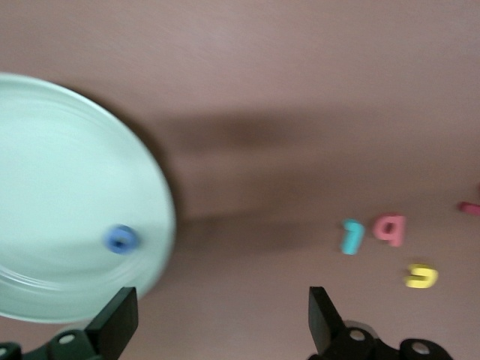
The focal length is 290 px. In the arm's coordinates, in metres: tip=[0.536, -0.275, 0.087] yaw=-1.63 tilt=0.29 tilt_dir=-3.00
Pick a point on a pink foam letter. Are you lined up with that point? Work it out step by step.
Pink foam letter: pixel (388, 228)
Going straight down, the gripper lands at: (223, 216)
Offset right in the picture ≈ 0.150 m
Offset up in the picture ≈ -0.019 m
Picture right, in the arm's axes = (cos(yaw), sin(yaw)) = (cos(-1.63), sin(-1.63)) = (-0.059, -0.998)
Picture up, in the arm's axes = (-sin(yaw), cos(yaw)) = (0.998, -0.059)
Move = offset right × picture right + offset up × picture up = 0.150 × (-0.059, -0.998) + (-0.019) × (0.998, -0.059) = (-0.028, -0.149) m
New position = tip + move = (0.536, -0.275) + (-0.028, -0.149) = (0.508, -0.424) m
Length of the move = √((-0.028)² + (-0.149)²) = 0.152 m
Lined up (within 0.02 m)? 0.152 ≥ 0.02, so no
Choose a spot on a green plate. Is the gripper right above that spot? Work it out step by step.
Green plate: pixel (80, 178)
Going straight down, the gripper lands at: (223, 216)
Offset right in the picture ≈ -0.108 m
Offset up in the picture ≈ 0.043 m
Picture right, in the arm's axes = (cos(yaw), sin(yaw)) = (cos(-1.63), sin(-1.63)) = (-0.059, -0.998)
Picture up, in the arm's axes = (-sin(yaw), cos(yaw)) = (0.998, -0.059)
Move = offset right × picture right + offset up × picture up = -0.108 × (-0.059, -0.998) + 0.043 × (0.998, -0.059) = (0.049, 0.105) m
New position = tip + move = (0.536, -0.275) + (0.049, 0.105) = (0.585, -0.170) m
Length of the move = √(0.049² + 0.105²) = 0.116 m
Lined up (within 0.02 m)? 0.116 ≥ 0.02, so no
